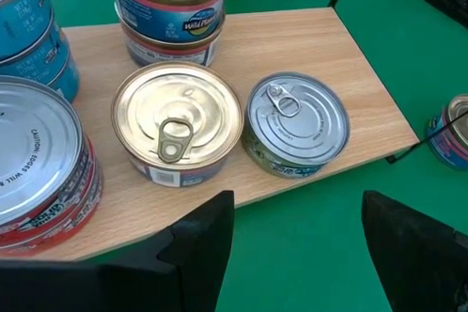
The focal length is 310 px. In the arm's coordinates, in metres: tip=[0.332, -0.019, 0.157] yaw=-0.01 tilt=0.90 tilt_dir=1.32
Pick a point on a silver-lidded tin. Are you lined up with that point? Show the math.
Silver-lidded tin: pixel (22, 151)
Where the gripper would land if it went straight down: (216, 271)
Offset right in the image: about -0.117 m
Offset up in the image: about 0.037 m
Image right, in the arm's axes = (cos(yaw), sin(yaw)) = (cos(-0.01), sin(-0.01)) = (1.000, -0.010)
Image up, in the arm's axes = (-sin(yaw), cos(yaw)) = (0.010, 1.000)
Move = offset right * image right + offset up * image up = -0.117 * (1.000, -0.010) + 0.037 * (0.010, 1.000) = (-0.117, 0.038) m
Goal = tip + move = (0.332, -0.019) + (-0.117, 0.038) = (0.215, 0.019) m
Distance to move = sqrt((-0.117)^2 + 0.038^2) = 0.123 m
Lined up (within 0.02 m)? 0.123 >= 0.02, so no
